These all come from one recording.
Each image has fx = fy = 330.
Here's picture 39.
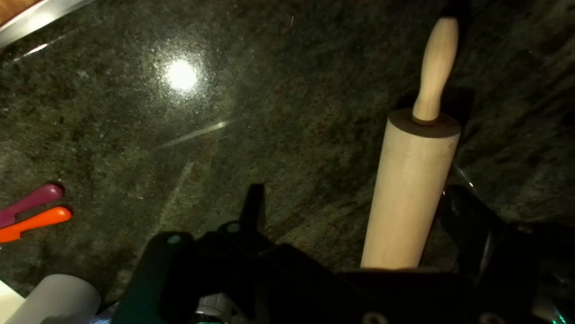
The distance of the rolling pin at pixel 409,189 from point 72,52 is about 33.9 centimeters.
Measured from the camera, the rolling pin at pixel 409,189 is 29.8 centimeters away.
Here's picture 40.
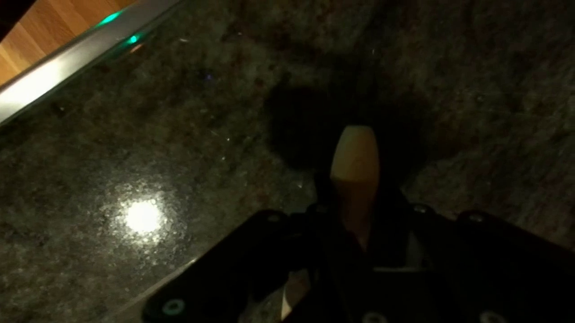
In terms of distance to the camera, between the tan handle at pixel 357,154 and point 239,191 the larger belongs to point 239,191.
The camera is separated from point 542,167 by 20.5 centimeters.
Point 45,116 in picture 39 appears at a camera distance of 35.2 centimeters.
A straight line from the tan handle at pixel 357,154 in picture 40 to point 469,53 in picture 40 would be 9.4 centimeters long.
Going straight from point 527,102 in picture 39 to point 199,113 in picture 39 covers 32.2 centimeters.
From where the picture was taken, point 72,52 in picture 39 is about 31.3 centimeters away.
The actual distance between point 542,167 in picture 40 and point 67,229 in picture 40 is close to 27.8 centimeters.
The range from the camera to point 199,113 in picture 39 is 34.1 centimeters.
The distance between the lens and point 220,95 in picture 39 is 32.9 centimeters.
